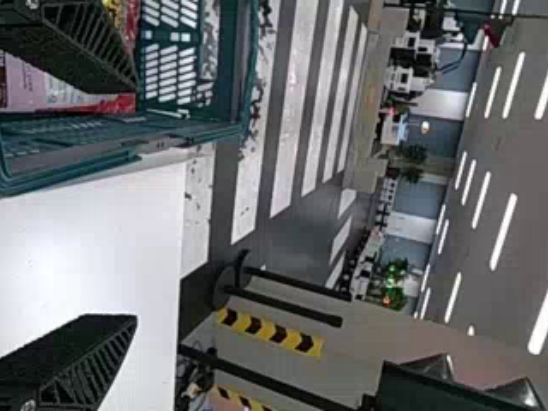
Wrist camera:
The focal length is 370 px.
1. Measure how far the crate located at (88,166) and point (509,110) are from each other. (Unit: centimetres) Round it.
Approx. 859 centimetres.
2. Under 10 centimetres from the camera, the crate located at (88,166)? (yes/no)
No.
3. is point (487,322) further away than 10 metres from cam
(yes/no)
No.
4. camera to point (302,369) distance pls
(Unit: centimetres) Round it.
Approx. 255 centimetres.
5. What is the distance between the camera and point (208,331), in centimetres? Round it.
Approx. 266 centimetres.
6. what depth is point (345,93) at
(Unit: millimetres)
Approx. 5137 millimetres.
